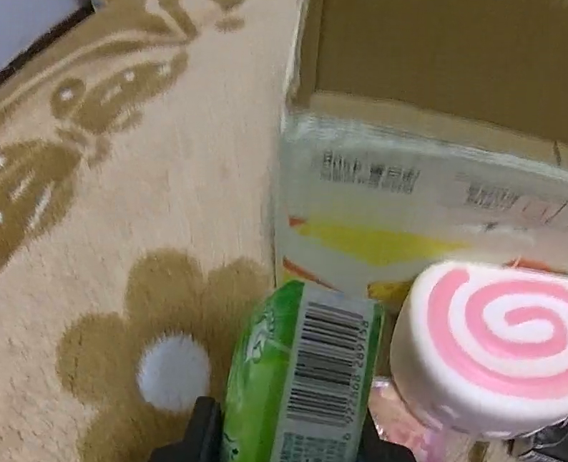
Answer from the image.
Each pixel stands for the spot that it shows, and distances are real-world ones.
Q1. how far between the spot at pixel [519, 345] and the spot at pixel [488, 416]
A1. 2.5 cm

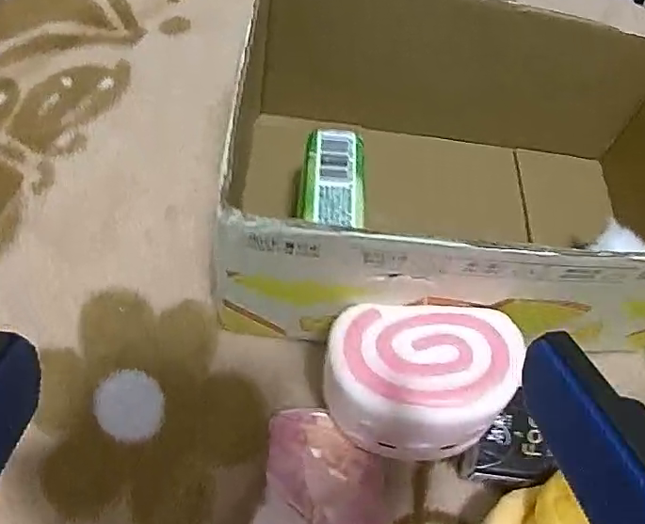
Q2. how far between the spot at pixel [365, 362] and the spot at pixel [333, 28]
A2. 17.0 cm

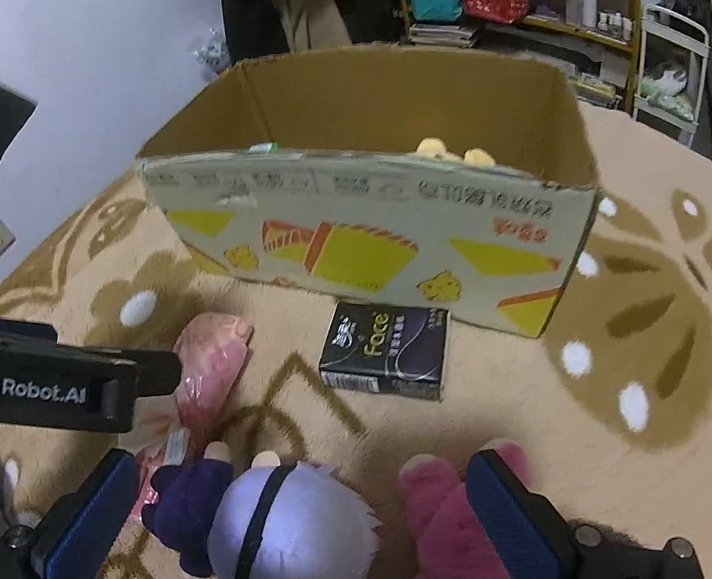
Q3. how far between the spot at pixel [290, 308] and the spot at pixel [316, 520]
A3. 14.9 cm

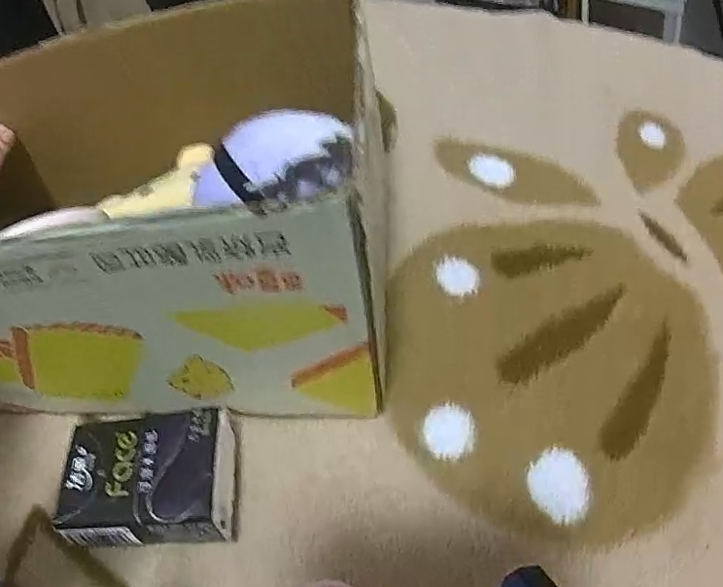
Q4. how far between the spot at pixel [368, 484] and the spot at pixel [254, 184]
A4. 11.2 cm

